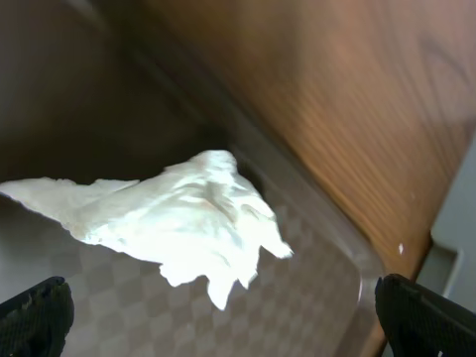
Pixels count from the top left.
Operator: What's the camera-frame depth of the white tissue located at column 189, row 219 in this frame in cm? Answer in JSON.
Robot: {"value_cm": 13.9}
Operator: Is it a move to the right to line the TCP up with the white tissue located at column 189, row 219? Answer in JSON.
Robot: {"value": false}
